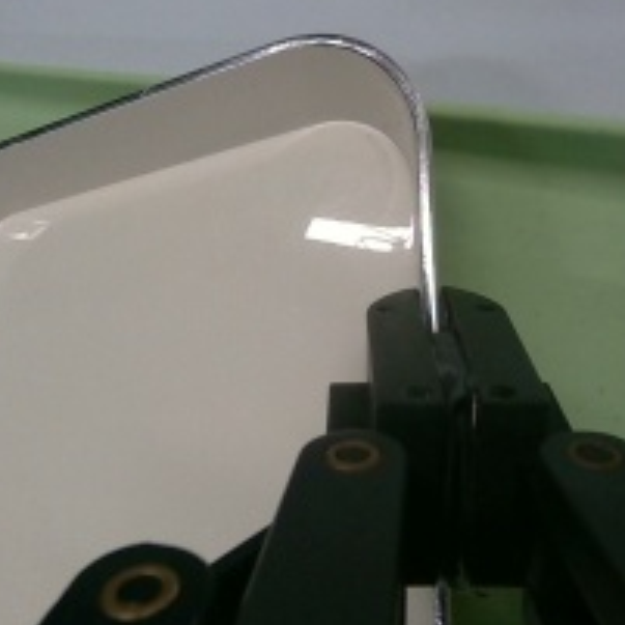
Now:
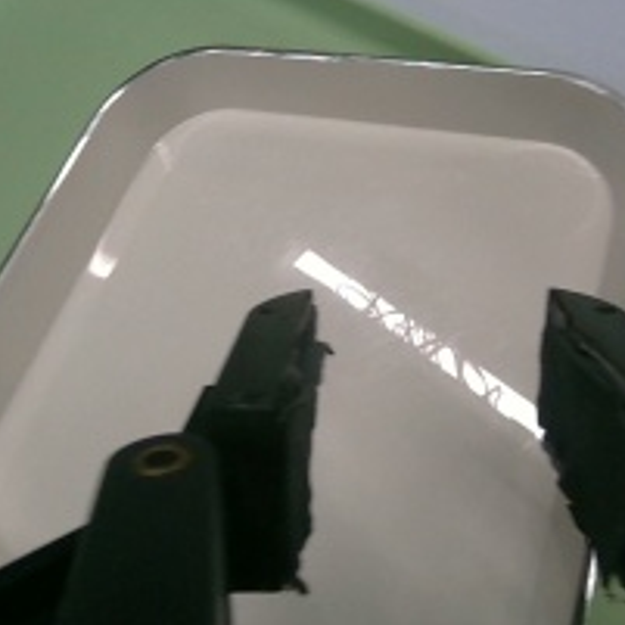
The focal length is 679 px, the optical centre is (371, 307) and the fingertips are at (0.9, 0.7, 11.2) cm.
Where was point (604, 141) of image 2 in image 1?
[362, 95]
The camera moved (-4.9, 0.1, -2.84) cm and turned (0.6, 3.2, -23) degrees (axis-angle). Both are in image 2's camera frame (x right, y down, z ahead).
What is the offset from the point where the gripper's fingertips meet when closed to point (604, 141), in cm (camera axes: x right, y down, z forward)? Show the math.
In image 1: (362, 95)
Lens distortion: small
Corrected for the turn = (362, 95) rotated by (-0.6, -3.2, 23) degrees = (407, 109)
Parallax in x = 407 − 604 = -197 px
Pixels from centre = 407 − 371 = 36 px
Depth = (focal length × move right − pixels from centre × move ahead) ÷ parallax = (679 × (-4.9) − 36 × (-2.84)) ÷ (-197) = (-3327.1 − (-102.24)) ÷ (-197) = -3224.86 ÷ (-197) = 16.4 cm
Right of the camera = (x − centre x) × depth ÷ focal length = (604 − 371) × 16.4 ÷ 679 = 5.6 cm
Down from the camera = (y − centre y) × depth ÷ focal length = (141 − 307) × 16.4 ÷ 679 = -4.0 cm
Offset = (right, down, depth) − fingertips = (5.6, -4.0, 16.4) − (0.9, 0.7, 11.2) = (4.7, -4.7, 5.2) cm
Between the fingers? no
